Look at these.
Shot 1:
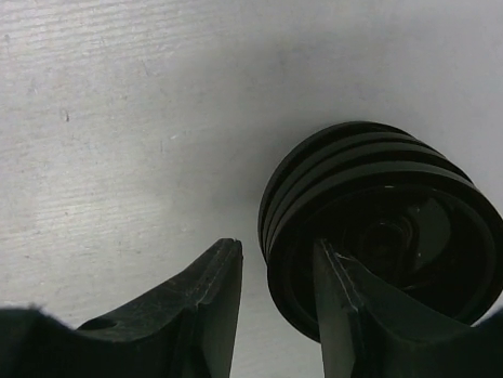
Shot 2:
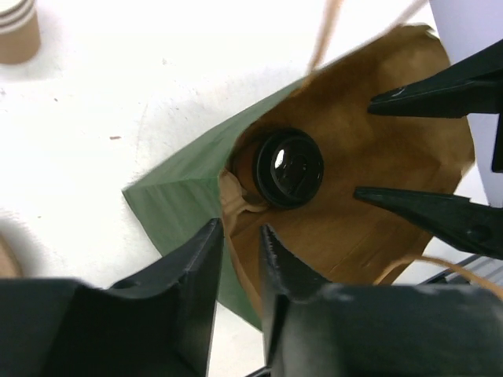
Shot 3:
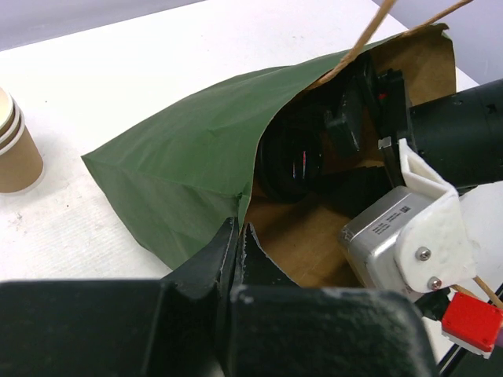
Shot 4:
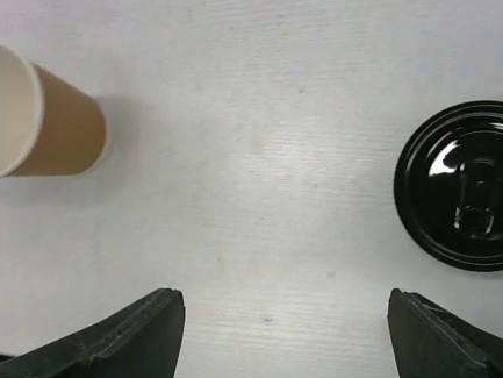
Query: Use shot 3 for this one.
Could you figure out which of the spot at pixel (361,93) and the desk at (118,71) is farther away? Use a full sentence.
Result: Comparing the desk at (118,71) and the spot at pixel (361,93), the more distant object is the desk at (118,71).
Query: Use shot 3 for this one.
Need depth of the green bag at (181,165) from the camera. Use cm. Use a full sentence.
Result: In camera coordinates, the green bag at (181,165) has a depth of 16.8 cm.
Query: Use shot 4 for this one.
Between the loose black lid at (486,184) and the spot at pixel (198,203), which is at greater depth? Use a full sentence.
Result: Of the loose black lid at (486,184) and the spot at pixel (198,203), the more distant from the viewpoint is the spot at pixel (198,203).
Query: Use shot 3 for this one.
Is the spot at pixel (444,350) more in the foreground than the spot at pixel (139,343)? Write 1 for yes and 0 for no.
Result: 0
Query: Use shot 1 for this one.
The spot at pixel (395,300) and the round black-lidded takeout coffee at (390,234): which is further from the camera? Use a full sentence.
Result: Of the spot at pixel (395,300) and the round black-lidded takeout coffee at (390,234), the one farther from the camera is the round black-lidded takeout coffee at (390,234).
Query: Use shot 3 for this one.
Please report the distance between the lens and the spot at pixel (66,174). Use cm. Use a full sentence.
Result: The spot at pixel (66,174) is at a depth of 39.0 cm.
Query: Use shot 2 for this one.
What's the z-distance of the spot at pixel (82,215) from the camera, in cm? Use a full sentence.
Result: The distance from the camera to the spot at pixel (82,215) is 35.9 cm.
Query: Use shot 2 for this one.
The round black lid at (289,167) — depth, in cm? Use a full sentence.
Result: The round black lid at (289,167) appears at a camera distance of 32.5 cm.
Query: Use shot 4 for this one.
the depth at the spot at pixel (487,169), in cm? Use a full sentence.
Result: Looking through the camera, the spot at pixel (487,169) is about 25.3 cm away.
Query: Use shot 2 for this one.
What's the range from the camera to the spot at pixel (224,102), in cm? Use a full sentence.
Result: The depth at the spot at pixel (224,102) is 45.2 cm.
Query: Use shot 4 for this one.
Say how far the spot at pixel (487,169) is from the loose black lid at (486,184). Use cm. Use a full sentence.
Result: The Euclidean distance from the spot at pixel (487,169) to the loose black lid at (486,184) measures 0.9 cm.
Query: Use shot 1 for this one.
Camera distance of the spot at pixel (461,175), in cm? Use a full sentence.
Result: Judging by eye, the spot at pixel (461,175) is 15.7 cm from the camera.
